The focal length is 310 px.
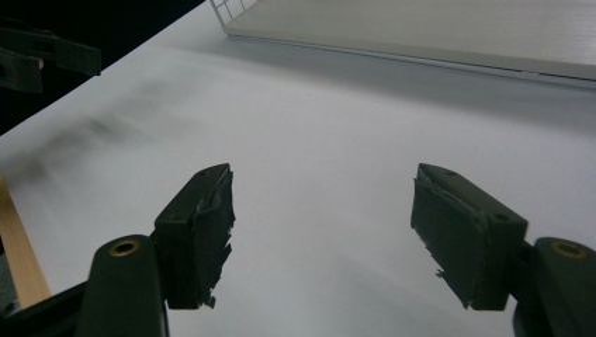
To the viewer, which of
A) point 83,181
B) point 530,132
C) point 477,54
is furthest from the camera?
point 83,181

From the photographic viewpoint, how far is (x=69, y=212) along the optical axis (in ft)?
0.859

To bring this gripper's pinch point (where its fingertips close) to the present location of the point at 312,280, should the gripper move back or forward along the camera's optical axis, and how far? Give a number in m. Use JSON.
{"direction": "forward", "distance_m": 0.048}

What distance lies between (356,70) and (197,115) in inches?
6.16

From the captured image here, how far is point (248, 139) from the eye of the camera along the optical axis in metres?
0.250

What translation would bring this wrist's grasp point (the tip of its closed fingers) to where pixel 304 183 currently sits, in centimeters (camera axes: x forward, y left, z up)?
(9.0, 0.4, -0.1)

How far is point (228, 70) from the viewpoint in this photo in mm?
333

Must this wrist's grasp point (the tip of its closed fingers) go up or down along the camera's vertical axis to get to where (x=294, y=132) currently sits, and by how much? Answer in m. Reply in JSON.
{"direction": "up", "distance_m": 0.037}

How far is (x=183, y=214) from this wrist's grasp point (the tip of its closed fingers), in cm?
5.5

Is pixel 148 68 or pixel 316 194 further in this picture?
pixel 148 68

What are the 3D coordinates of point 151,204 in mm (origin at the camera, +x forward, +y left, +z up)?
(237, 113, -27)

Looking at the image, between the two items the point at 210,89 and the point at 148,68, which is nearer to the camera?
the point at 210,89

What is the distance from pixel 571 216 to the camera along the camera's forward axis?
0.468 feet

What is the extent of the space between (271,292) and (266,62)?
236mm

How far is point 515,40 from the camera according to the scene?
205 mm

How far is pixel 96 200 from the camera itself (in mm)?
263

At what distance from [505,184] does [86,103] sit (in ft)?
1.516

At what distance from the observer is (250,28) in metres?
0.353

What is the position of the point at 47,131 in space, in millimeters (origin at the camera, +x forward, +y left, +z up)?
(378, 312, 48)

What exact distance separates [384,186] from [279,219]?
0.068m

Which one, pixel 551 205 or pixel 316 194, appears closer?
pixel 551 205

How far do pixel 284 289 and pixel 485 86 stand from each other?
186mm

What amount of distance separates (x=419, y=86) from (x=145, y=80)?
33.0cm

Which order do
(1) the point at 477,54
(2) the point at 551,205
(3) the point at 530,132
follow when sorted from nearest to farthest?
(2) the point at 551,205, (3) the point at 530,132, (1) the point at 477,54

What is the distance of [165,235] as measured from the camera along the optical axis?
2.71 inches

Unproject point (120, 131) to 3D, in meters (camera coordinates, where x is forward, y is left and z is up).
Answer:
(0.326, 0.189, 0.041)

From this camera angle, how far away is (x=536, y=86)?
0.632 feet
